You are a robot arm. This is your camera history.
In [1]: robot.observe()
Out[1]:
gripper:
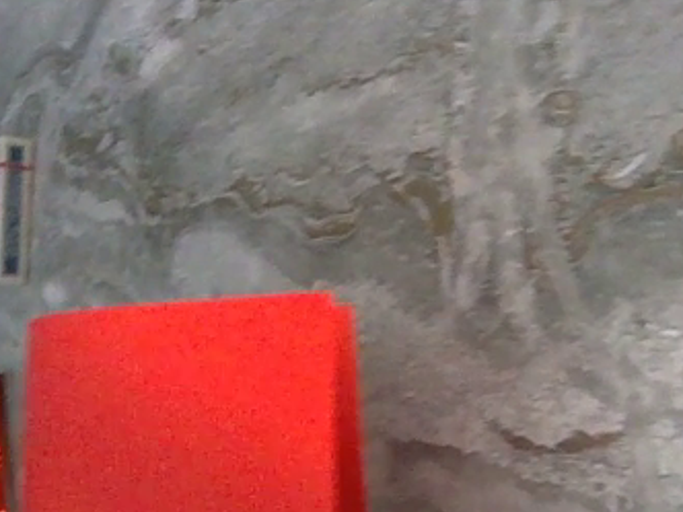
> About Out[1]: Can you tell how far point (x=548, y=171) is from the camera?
21.0 cm
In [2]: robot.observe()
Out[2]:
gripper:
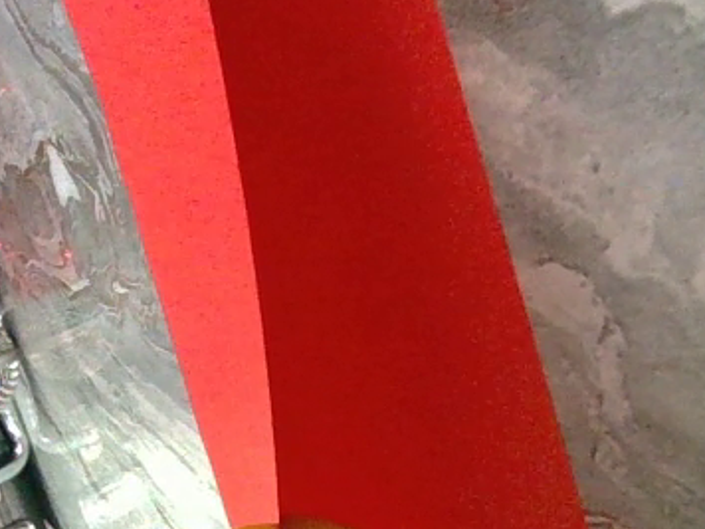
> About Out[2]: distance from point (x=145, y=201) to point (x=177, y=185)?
2.0 cm
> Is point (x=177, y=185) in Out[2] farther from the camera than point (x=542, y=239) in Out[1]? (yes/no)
No
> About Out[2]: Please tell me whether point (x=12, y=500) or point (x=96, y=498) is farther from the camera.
Point (x=12, y=500)
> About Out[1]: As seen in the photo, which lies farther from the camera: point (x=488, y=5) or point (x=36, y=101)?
Point (x=36, y=101)
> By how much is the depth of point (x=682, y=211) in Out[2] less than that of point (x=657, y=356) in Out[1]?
11.5 cm
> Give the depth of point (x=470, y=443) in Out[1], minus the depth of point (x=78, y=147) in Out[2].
3.3 cm
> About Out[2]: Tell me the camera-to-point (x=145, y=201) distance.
15.6 cm
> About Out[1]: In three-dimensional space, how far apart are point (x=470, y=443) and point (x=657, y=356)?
6.2 cm
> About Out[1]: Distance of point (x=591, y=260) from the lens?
19.7 cm
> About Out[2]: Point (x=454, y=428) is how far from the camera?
8.9 cm
